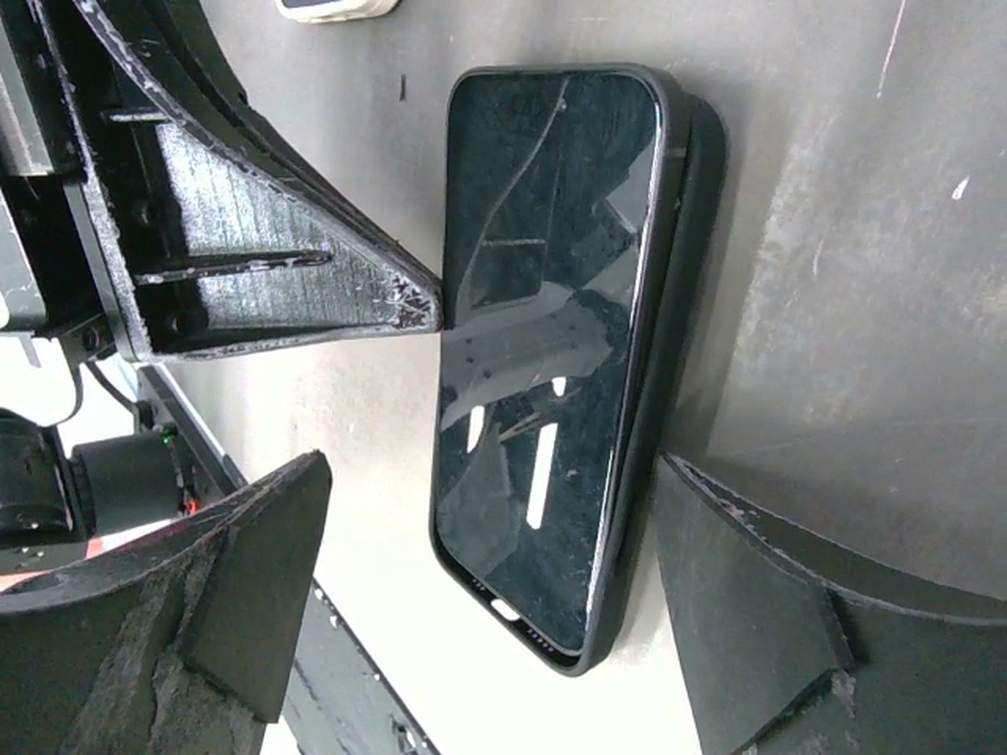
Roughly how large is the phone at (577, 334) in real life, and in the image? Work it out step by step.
Physical size ≈ 14.8 cm
Edge pixels: (562, 670), (589, 68)
Apparent size = √((589 - 562)² + (670 - 68)²) = 603 px
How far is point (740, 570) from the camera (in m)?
0.095
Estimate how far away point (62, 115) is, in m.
0.137
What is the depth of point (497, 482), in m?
0.171
